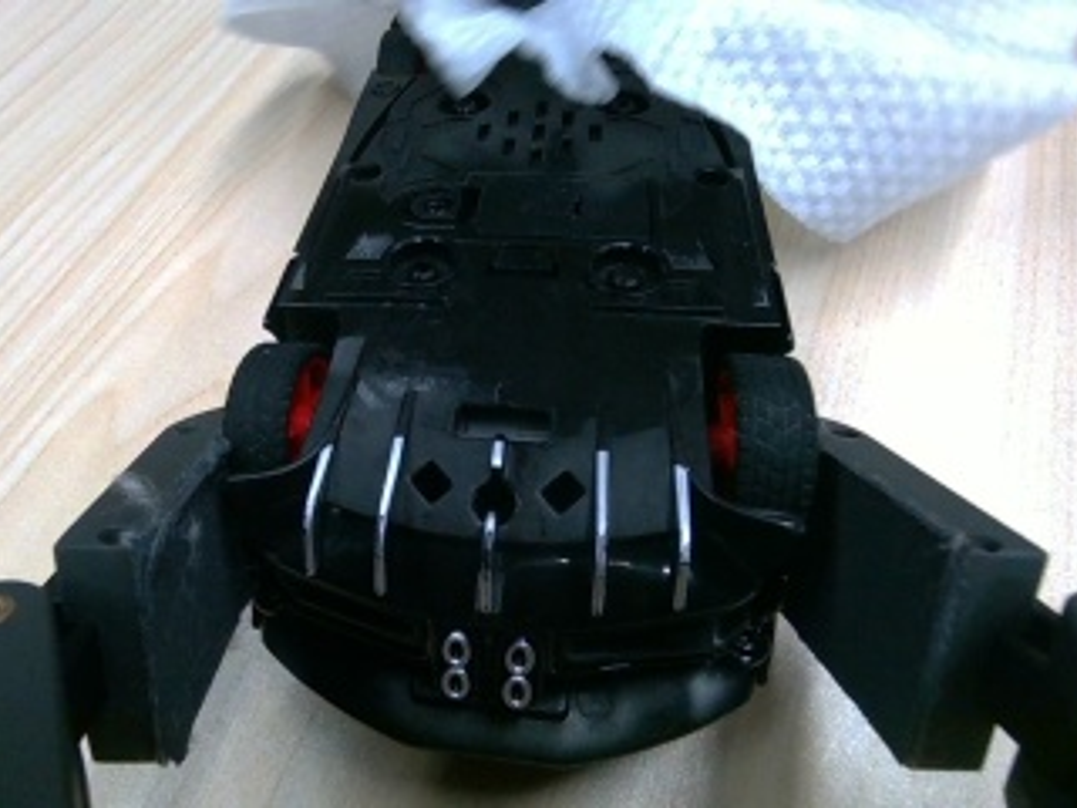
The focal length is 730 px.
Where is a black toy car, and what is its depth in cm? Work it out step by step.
Pixel: (523, 422)
Endpoints: (247, 359), (815, 454)
Size in pixels = √((815 - 247)² + (454 - 359)²) = 576 px
True size ≈ 6.1 cm
Distance = focal length × true size / size in pixels = 730 × 6.1 / 576 = 7.7 cm
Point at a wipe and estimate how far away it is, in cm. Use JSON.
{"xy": [880, 92], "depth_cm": 11.7}
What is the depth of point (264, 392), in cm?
8.1
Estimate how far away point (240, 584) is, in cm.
8.5
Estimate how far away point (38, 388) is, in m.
0.150
